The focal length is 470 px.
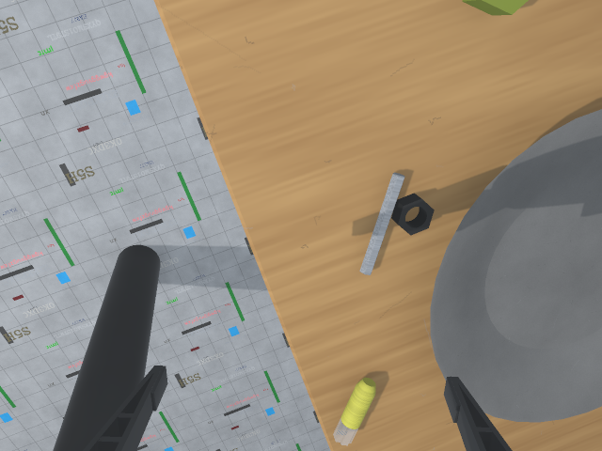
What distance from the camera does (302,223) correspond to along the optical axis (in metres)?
0.261

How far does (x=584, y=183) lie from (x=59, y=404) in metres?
1.203

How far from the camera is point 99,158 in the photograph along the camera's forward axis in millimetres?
928

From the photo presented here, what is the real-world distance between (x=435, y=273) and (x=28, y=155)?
869mm

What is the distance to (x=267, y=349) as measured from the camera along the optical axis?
3.875 ft

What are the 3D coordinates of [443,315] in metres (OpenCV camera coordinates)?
(0.085, 0.053, 0.280)

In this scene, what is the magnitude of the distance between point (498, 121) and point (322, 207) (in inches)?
4.28

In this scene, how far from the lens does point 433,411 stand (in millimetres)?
338

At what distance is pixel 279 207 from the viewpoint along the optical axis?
25.4 centimetres

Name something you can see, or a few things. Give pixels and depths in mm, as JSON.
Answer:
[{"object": "plug", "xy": [355, 411], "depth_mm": 306}, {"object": "plate", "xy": [578, 266], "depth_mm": 308}, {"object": "nut", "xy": [420, 218], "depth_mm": 269}]

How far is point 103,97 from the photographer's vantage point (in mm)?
888

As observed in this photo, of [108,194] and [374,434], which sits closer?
[374,434]

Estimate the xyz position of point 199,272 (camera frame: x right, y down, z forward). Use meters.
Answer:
(-0.227, 0.107, 1.065)

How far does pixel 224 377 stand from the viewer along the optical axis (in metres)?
1.187

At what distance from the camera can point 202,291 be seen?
1.084 meters

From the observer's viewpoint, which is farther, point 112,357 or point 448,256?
point 112,357

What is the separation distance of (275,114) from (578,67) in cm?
17.0
